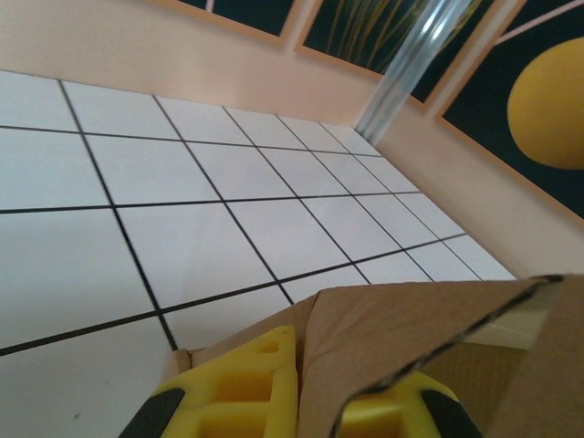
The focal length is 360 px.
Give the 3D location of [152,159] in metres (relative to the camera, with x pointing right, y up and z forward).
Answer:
(-0.131, 0.059, 0.344)

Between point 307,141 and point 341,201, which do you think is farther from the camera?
point 307,141

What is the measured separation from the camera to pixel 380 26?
1.864 ft

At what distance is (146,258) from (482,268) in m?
0.436

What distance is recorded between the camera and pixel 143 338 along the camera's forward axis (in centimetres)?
21.0

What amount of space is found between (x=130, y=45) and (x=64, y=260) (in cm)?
27.3

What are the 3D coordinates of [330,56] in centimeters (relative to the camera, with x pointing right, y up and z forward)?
(6.2, 25.5, 55.5)

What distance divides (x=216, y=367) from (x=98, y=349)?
0.156 meters

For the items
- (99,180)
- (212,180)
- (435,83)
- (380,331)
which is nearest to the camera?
(380,331)

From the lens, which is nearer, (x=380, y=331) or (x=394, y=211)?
(x=380, y=331)

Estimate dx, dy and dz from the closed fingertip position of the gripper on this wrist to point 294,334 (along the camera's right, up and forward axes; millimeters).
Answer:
(0, 6, -3)

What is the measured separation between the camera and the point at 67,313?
0.659 feet

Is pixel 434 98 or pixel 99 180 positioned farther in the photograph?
pixel 434 98

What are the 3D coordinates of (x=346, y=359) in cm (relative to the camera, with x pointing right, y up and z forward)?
(1.0, -2.5, 6.4)

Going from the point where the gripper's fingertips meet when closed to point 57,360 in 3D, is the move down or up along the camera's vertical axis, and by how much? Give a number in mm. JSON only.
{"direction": "down", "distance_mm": 37}

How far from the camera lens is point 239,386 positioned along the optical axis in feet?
0.234

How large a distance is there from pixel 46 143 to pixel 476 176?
1.916 feet

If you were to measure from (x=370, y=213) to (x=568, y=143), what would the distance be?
1.002 ft

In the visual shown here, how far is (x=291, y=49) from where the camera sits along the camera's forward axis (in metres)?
0.508

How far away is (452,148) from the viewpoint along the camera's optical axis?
0.614 m

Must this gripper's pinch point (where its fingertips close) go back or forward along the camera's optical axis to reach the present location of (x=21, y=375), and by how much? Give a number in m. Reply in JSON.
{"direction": "forward", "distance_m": 0.076}

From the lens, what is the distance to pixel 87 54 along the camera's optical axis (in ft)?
1.219

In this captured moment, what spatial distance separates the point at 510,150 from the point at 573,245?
0.162m

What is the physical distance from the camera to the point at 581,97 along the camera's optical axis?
1.606 ft

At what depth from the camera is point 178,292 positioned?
245 mm

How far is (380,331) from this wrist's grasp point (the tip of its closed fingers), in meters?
0.037

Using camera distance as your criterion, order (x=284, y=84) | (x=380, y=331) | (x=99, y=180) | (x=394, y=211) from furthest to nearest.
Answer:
(x=284, y=84), (x=394, y=211), (x=99, y=180), (x=380, y=331)
